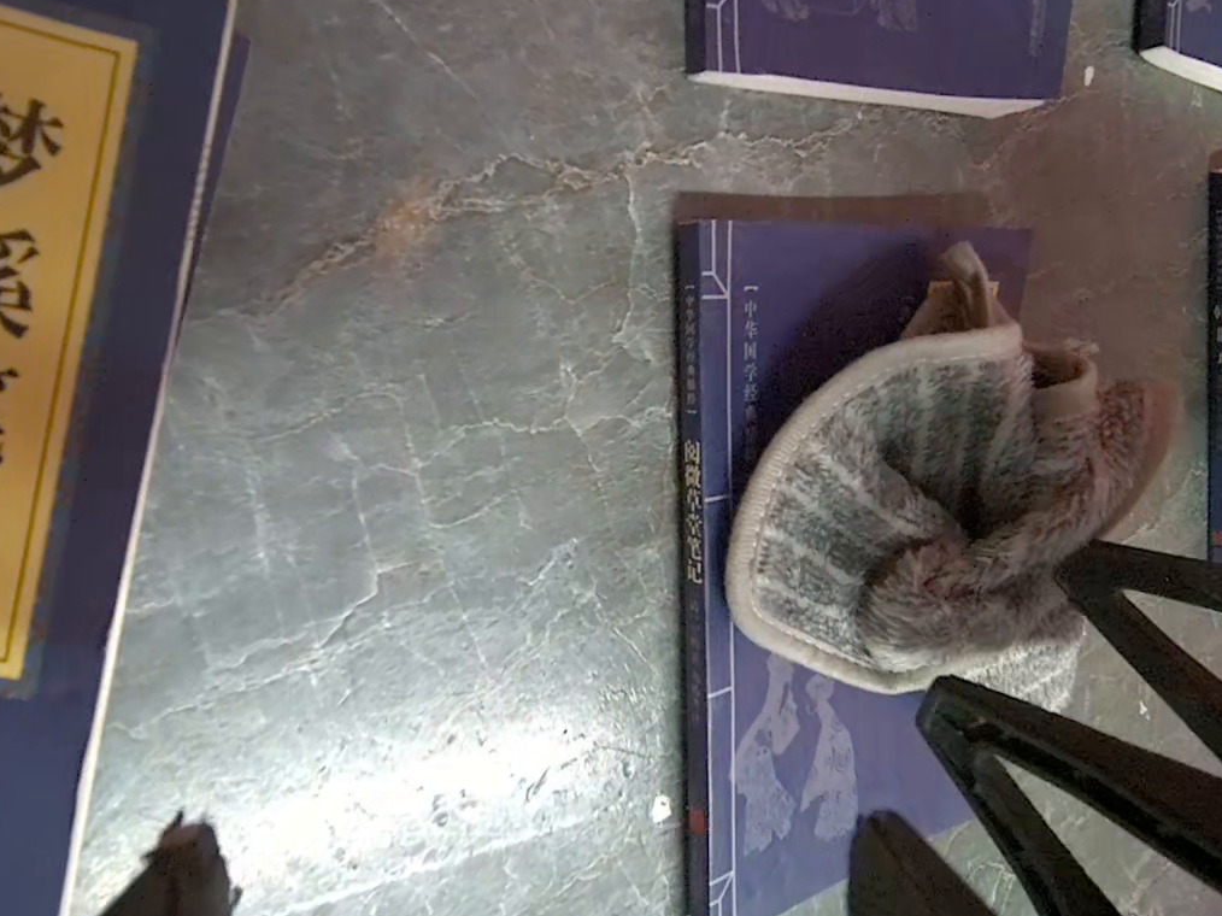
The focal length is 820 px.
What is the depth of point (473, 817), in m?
0.197
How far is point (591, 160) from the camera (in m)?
0.202
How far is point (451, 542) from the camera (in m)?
0.190
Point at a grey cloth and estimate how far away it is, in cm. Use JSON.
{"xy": [923, 497], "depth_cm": 24.1}
